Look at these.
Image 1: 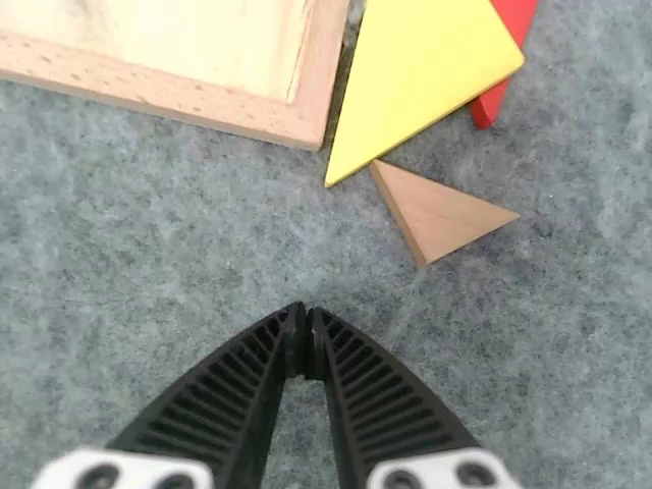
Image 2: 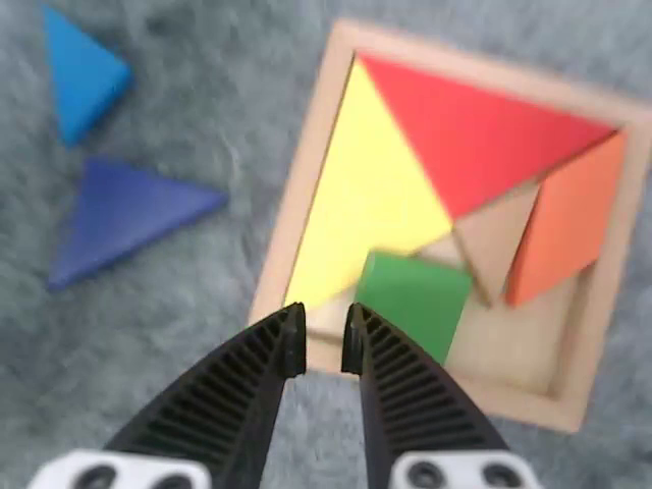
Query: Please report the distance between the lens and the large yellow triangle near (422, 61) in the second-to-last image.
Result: It's about 136 mm away.
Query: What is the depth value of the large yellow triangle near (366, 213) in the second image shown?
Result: Close to 168 mm.
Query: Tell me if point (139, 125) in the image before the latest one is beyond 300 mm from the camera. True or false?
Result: false
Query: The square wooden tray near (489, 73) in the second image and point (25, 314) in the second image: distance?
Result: Straight line: 188 mm.
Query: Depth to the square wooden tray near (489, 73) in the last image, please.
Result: About 169 mm from the camera.
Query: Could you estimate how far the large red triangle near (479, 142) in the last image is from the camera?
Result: Maybe 170 mm.
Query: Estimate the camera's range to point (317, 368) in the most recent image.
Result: About 164 mm from the camera.
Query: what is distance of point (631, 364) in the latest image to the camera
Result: Around 177 mm.
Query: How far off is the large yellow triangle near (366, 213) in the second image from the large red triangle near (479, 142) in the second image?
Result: About 49 mm apart.
